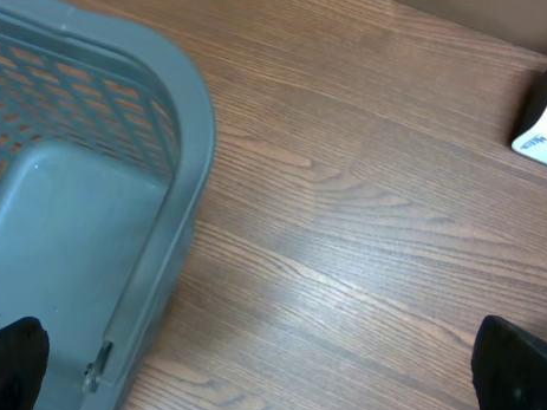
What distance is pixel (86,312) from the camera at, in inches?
16.3 in
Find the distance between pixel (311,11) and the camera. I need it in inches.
20.5 in
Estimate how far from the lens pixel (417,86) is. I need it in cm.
50.7 cm
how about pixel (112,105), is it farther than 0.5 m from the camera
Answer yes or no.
no
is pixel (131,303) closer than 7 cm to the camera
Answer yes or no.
no
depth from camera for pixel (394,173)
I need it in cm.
48.5 cm
